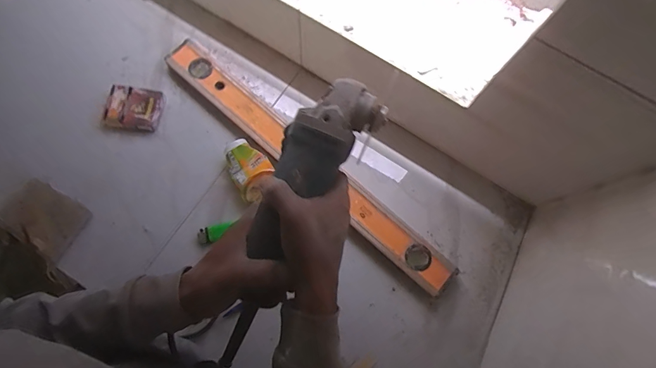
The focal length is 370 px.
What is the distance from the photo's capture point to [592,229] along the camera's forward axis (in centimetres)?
45.7

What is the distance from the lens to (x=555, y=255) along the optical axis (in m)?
0.505

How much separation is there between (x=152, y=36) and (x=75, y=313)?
1.769 ft

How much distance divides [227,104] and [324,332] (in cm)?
43.4

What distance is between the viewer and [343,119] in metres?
0.361

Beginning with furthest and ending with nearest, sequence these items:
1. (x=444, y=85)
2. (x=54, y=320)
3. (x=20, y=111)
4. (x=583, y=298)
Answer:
(x=20, y=111) > (x=444, y=85) > (x=583, y=298) > (x=54, y=320)

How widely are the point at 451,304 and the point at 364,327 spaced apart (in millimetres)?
140

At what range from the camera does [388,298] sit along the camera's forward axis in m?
0.574

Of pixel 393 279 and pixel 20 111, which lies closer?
pixel 393 279

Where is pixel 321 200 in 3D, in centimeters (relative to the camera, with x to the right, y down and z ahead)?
(-0.6, 1.6, 36.3)

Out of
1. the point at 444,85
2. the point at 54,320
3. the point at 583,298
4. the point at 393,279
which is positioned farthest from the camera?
the point at 393,279

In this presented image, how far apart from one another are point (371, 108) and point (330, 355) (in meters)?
0.233

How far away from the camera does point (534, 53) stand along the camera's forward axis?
14.50 inches

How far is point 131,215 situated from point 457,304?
529 millimetres

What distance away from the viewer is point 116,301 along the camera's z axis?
1.149ft

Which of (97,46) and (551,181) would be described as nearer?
(551,181)

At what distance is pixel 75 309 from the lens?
0.351 m

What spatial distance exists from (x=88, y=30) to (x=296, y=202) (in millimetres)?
648

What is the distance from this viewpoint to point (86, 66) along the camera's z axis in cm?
73.9

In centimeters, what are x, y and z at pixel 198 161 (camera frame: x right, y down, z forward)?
(-21.4, -3.7, 61.6)

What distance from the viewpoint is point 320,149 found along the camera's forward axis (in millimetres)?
354

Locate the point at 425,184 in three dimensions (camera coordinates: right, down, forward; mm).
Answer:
(166, 1, 634)
